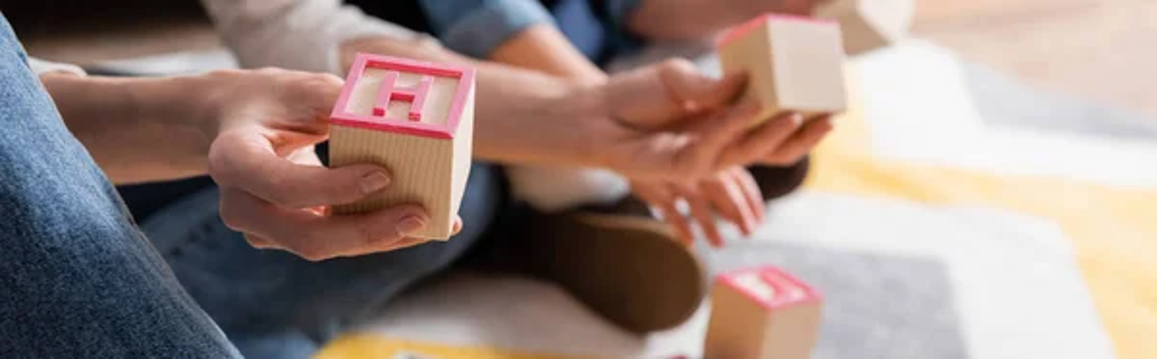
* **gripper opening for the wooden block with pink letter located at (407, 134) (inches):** 2
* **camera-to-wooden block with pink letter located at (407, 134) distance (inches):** 24
